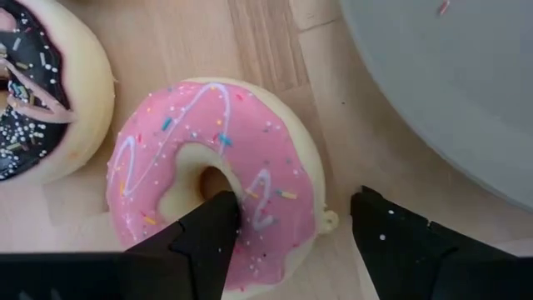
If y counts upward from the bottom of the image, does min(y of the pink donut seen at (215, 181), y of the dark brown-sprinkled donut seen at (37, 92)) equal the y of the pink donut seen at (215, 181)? yes
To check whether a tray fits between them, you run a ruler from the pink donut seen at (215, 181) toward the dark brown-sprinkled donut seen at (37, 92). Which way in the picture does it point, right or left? left
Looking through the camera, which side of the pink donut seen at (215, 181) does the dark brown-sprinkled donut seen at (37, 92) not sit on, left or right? right
